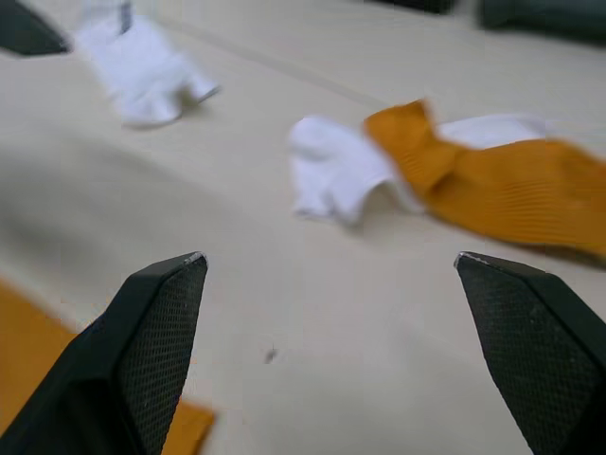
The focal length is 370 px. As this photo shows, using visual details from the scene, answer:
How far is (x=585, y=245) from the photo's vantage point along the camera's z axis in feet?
0.701

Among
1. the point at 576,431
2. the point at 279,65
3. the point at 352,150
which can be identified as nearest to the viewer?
the point at 576,431

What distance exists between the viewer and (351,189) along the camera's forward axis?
0.237 metres

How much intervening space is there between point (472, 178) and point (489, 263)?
0.174 m

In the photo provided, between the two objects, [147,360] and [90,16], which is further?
[90,16]

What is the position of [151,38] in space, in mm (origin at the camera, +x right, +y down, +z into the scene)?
(-154, -192, 374)

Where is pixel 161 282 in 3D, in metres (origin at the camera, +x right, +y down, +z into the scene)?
(-0.028, 0.011, 0.074)

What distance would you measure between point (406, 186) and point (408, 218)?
2.1 centimetres

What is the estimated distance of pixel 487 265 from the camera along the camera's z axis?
0.088 metres

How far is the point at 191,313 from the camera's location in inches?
3.56

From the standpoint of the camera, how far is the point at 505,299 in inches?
3.13

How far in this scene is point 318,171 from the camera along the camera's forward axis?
0.265 metres

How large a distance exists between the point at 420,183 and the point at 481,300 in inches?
6.13

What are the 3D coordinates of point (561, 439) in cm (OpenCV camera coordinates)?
(4.4, 3.6, 6.2)

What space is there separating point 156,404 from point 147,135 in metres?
0.268

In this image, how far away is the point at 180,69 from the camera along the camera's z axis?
0.323m

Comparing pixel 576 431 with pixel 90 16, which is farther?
pixel 90 16

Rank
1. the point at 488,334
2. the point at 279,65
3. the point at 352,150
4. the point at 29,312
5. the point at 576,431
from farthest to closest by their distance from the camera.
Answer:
the point at 279,65 > the point at 352,150 > the point at 29,312 > the point at 488,334 > the point at 576,431

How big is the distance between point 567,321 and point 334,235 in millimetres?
171

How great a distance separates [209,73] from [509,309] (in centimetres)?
34.5

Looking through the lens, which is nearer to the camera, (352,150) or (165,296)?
(165,296)

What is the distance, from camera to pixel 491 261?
90mm

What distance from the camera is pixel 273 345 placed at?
0.168 metres
